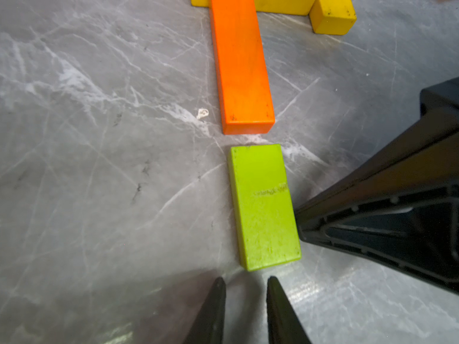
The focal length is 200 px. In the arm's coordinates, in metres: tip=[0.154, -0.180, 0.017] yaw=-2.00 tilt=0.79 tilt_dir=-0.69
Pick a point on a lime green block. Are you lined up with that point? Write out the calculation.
Lime green block: at (268, 240)
Going straight down, the gripper lands at: (244, 284)
Gap right in the image ≈ 0.008 m
Gap up in the image ≈ 0.020 m
Image right, in the arm's axes = (cos(yaw), sin(yaw)) = (cos(-2.00), sin(-2.00)) = (-0.416, -0.909)
Image up, in the arm's axes = (-sin(yaw), cos(yaw)) = (0.909, -0.416)
Move = gap right × image right + gap up × image up = 0.008 × (-0.416, -0.909) + 0.020 × (0.909, -0.416) = (0.015, -0.016) m
Goal = tip + move = (0.154, -0.180) + (0.015, -0.016) = (0.169, -0.196) m
Distance to move = √(0.015² + (-0.016)²) = 0.022 m
Lined up (within 0.02 m)? 0.022 ≥ 0.02, so no
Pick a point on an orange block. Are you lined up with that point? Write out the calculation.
Orange block: at (246, 108)
Going straight down, the gripper lands at: (244, 284)
Gap right in the image ≈ -0.003 m
Gap up in the image ≈ 0.086 m
Image right, in the arm's axes = (cos(yaw), sin(yaw)) = (cos(-2.00), sin(-2.00)) = (-0.416, -0.909)
Image up, in the arm's axes = (-sin(yaw), cos(yaw)) = (0.909, -0.416)
Move = gap right × image right + gap up × image up = -0.003 × (-0.416, -0.909) + 0.086 × (0.909, -0.416) = (0.079, -0.033) m
Goal = tip + move = (0.154, -0.180) + (0.079, -0.033) = (0.233, -0.213) m
Distance to move = √(0.079² + (-0.033)²) = 0.086 m
Lined up (within 0.02 m)? 0.086 ≥ 0.02, so no
